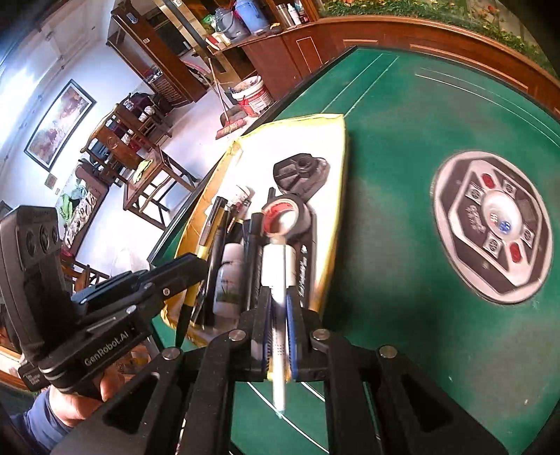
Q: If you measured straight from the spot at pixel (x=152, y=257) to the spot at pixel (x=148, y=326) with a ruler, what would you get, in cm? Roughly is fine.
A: I get 28 cm.
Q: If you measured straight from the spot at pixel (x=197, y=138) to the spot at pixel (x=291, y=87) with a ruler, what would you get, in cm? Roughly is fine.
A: I get 133 cm.
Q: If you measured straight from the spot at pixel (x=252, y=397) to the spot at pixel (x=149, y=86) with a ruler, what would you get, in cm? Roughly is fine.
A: I get 502 cm.
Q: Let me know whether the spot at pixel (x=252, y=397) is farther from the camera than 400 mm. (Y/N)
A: N
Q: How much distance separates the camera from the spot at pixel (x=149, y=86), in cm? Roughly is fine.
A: I'd say 301 cm.
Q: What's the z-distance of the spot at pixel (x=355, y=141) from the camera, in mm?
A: I'd estimate 263 mm.
